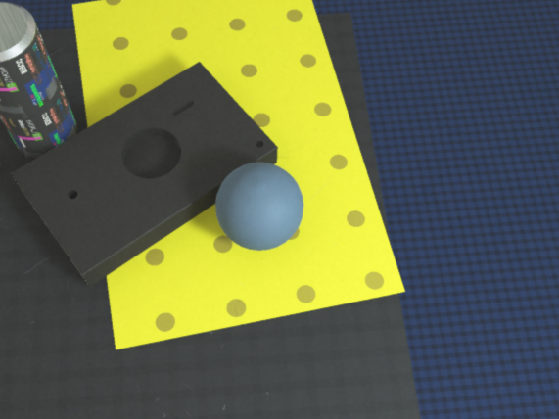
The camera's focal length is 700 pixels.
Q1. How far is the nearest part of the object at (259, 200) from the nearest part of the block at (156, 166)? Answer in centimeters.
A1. 0.5 cm

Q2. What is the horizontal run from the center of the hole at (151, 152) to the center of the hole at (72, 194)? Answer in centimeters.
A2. 7.0 cm

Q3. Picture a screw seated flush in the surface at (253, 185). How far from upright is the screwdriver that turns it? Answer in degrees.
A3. 8°

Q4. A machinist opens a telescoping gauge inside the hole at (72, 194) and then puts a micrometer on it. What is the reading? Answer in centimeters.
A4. 0.8 cm

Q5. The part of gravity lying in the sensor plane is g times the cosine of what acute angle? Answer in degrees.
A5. 63°

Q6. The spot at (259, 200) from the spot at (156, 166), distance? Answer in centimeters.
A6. 11.5 cm

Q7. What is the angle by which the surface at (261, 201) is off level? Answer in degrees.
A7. 22°

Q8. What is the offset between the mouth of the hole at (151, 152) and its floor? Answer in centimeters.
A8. 1.2 cm

